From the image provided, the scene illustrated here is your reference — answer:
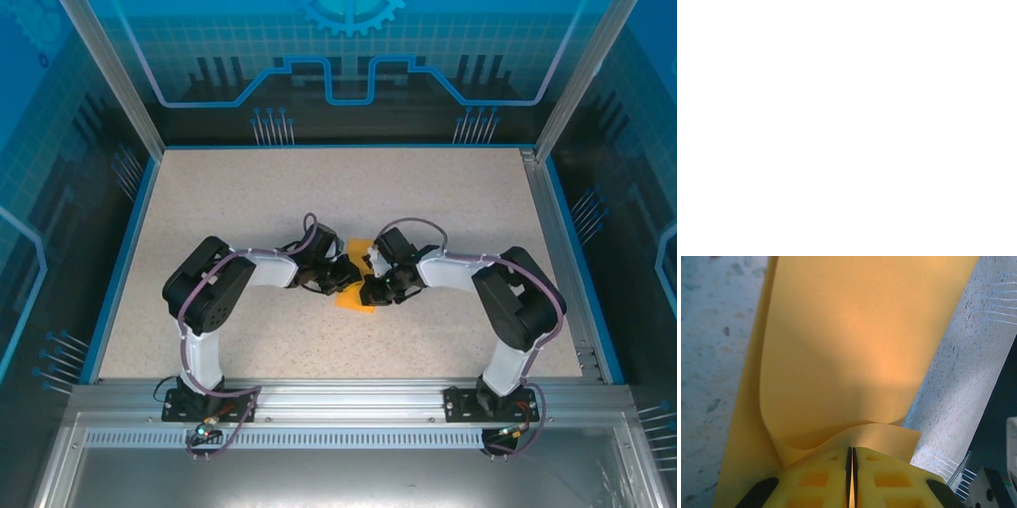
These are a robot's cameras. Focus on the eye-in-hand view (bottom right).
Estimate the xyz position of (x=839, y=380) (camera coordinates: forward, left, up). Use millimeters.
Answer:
(74, 4, 0)

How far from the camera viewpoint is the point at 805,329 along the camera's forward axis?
0.188ft

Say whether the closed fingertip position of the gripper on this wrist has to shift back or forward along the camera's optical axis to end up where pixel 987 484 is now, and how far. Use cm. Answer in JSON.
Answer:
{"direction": "forward", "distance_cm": 2.4}

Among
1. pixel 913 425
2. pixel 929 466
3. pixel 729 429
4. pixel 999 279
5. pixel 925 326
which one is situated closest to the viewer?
pixel 729 429

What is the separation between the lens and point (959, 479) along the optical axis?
58.6 centimetres

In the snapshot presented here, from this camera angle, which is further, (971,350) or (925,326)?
(971,350)

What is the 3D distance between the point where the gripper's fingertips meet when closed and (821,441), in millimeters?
21

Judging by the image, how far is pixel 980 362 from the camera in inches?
10.02

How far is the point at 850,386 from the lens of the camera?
3.12 inches

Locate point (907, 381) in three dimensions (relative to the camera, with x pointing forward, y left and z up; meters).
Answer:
(0.113, -0.032, 0.000)

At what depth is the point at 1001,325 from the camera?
27.4 cm

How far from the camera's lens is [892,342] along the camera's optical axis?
9.0 centimetres

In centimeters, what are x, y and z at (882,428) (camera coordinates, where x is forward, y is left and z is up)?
(10.8, -1.8, -2.5)

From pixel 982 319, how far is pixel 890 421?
0.150m

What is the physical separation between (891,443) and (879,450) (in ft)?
0.035

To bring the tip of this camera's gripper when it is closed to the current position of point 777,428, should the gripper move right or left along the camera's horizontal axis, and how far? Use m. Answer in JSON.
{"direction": "left", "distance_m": 0.023}

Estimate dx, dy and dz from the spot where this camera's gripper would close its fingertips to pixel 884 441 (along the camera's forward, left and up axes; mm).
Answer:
(20, -18, 1)

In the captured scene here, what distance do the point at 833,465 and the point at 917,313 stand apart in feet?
0.251

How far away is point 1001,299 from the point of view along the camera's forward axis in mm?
221

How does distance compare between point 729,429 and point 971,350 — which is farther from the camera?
point 971,350

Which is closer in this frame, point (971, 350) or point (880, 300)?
point (880, 300)

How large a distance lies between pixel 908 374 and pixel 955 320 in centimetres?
6.2

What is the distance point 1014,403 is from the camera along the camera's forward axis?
52.2 centimetres

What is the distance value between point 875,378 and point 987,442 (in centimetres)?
63.8

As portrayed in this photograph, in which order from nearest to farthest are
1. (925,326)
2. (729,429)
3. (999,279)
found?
(729,429)
(925,326)
(999,279)

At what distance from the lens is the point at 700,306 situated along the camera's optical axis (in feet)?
0.127

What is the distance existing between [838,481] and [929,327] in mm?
90
